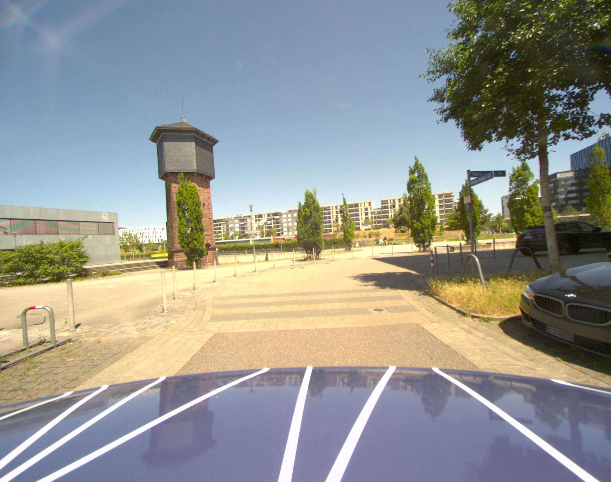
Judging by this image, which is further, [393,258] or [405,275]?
[393,258]

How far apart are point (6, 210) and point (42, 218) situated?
3147 millimetres

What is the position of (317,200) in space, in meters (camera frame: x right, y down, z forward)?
(1.02, -3.13, 19.03)

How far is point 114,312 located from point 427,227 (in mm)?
19142

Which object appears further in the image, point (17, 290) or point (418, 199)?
point (418, 199)

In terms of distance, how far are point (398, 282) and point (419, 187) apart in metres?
14.1

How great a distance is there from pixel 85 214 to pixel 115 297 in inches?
1529

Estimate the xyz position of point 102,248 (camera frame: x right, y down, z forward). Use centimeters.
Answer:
(-3141, 116, 3888)

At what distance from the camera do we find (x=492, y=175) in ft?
18.6

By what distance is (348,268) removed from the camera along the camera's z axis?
43.1 ft

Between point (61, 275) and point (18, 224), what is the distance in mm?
26057

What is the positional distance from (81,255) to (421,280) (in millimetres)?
20150

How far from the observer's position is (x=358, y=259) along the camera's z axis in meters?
17.6

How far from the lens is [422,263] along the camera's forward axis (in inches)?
520

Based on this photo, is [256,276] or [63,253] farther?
[63,253]

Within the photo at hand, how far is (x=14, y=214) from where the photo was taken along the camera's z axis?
102ft

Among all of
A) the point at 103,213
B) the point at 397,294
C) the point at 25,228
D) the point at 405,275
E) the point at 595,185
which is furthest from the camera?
the point at 103,213

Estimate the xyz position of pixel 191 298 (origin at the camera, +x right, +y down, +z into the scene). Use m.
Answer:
(-3.63, 1.85, 7.94)

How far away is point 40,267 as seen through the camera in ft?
52.9

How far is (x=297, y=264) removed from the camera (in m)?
16.8

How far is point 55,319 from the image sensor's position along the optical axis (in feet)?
20.5

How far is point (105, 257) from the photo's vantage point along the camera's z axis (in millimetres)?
39153

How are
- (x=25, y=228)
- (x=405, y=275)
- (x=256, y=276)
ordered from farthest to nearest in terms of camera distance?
(x=25, y=228)
(x=256, y=276)
(x=405, y=275)
